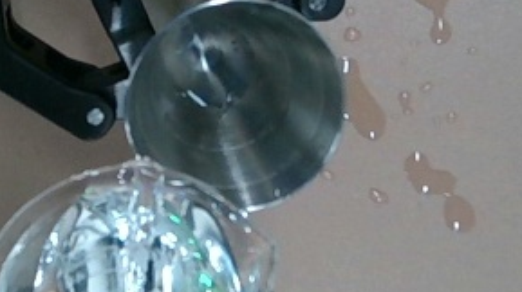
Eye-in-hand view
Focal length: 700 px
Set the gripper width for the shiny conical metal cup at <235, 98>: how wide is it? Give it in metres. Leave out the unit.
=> 0.044
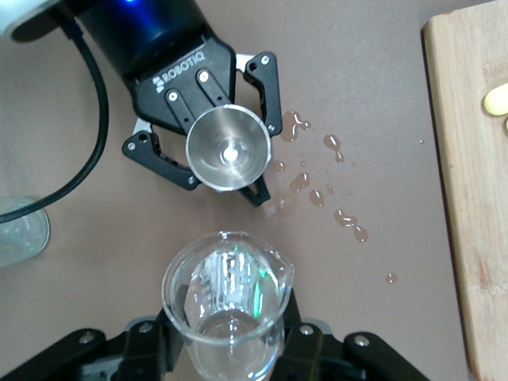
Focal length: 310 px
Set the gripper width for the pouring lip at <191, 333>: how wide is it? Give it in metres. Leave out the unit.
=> 0.058
